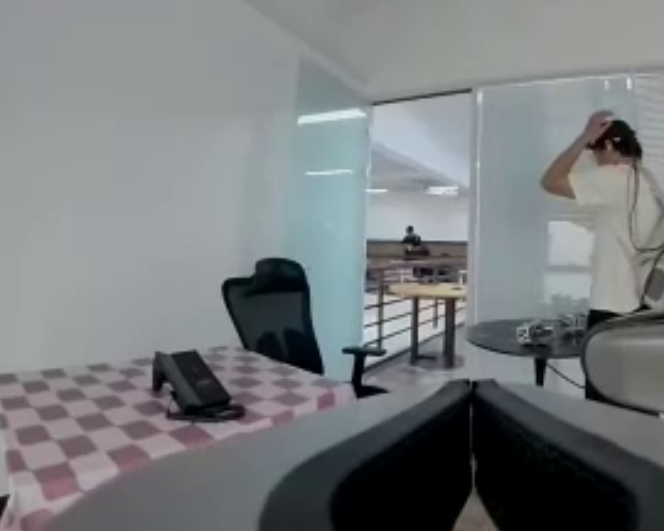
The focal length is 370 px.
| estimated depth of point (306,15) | 246.4 cm |
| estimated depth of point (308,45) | 243.0 cm |
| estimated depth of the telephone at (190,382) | 93.6 cm |
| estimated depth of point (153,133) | 175.7 cm |
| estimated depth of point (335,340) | 287.9 cm |
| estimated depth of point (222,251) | 214.1 cm |
